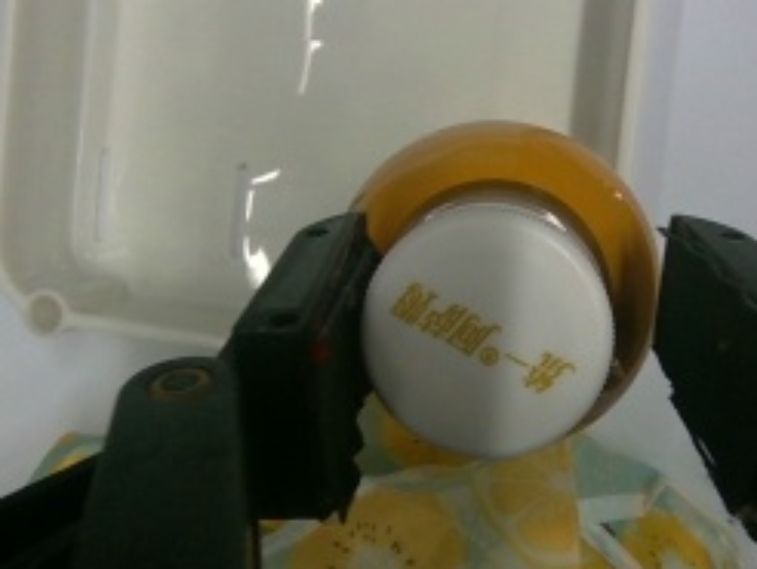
Horizontal move in the image needed to bring the white tray at pixel x=266, y=23 to the white cap at pixel x=490, y=318: right.
The depth of the white cap at pixel x=490, y=318 relative to the white tray at pixel x=266, y=23, from the camera's perspective: closer.
Along the image's vertical axis, the white cap at pixel x=490, y=318 is displaced from the white tray at pixel x=266, y=23 in this direction: down.
